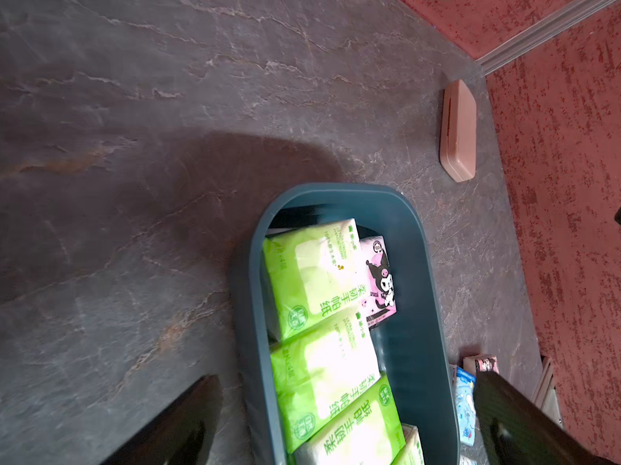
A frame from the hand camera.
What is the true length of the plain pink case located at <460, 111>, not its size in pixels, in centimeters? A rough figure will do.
Somewhere around 17 cm.
